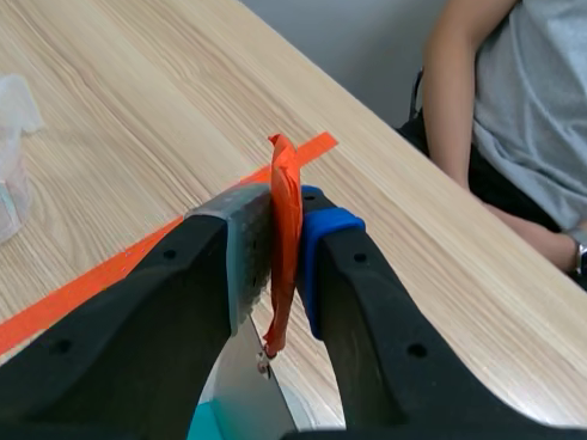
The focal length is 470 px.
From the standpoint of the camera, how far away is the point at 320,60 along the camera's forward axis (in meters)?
0.990

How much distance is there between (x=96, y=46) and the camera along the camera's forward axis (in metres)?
0.489

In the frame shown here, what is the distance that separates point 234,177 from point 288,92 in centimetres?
12.8

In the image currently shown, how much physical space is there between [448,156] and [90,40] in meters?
0.474

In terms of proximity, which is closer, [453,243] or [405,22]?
[453,243]

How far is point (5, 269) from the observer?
13.90 inches

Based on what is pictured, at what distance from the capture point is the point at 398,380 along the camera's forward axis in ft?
0.202

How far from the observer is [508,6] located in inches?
25.84

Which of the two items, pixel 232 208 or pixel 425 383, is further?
pixel 232 208

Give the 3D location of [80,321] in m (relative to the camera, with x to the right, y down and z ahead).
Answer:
(-0.031, 0.015, 0.071)

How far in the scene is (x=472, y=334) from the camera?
1.240 ft

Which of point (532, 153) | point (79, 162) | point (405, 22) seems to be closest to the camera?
point (79, 162)

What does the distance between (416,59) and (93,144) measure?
29.84 inches

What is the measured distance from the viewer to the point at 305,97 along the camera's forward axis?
1.624ft

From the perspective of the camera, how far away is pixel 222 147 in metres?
0.442

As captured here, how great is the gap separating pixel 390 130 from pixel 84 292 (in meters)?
0.323

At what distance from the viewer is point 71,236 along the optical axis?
1.227 feet

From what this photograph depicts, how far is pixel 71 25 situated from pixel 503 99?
0.561 meters

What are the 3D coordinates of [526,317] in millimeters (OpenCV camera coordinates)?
(200, 84, 393)

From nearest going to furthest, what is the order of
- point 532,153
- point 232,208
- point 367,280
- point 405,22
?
point 367,280 → point 232,208 → point 532,153 → point 405,22

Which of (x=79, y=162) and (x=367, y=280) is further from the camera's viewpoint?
(x=79, y=162)

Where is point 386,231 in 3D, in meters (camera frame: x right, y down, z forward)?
(0.084, 0.010, 0.419)

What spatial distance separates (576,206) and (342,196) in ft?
1.248
